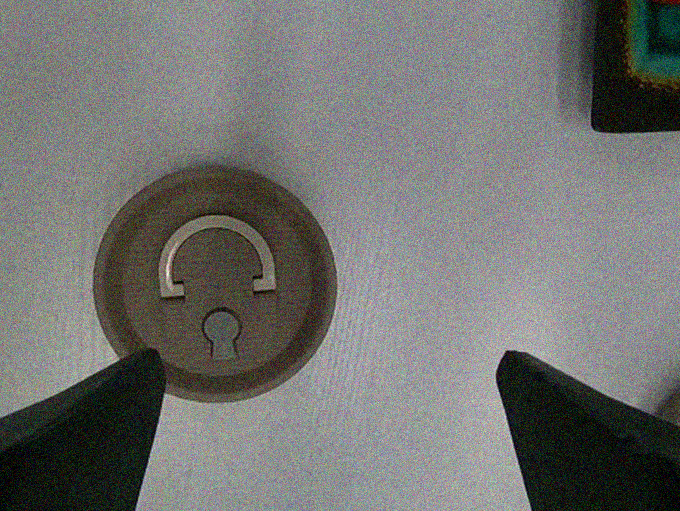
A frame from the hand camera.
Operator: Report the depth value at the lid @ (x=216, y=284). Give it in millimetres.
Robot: 278 mm
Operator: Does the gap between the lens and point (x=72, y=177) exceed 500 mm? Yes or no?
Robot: No
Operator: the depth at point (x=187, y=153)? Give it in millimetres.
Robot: 285 mm
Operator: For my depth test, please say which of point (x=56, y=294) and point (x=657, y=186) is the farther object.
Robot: Point (x=657, y=186)
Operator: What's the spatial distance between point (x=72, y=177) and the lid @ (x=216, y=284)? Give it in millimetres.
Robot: 85 mm
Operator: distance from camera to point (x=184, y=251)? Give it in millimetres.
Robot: 274 mm
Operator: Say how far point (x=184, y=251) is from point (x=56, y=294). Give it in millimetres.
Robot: 68 mm
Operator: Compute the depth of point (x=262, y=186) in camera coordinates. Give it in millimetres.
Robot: 281 mm
